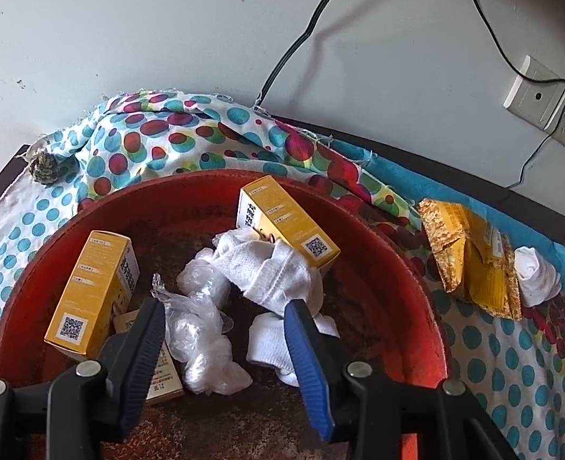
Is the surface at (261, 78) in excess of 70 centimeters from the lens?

No.

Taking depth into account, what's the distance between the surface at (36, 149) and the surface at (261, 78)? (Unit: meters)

0.408 meters.

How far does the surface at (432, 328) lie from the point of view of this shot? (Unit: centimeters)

23.3 centimeters.

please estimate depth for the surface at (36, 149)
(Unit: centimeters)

44.0 centimeters.

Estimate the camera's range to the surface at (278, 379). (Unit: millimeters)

219 millimeters.

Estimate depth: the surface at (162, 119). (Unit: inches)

12.6 inches.

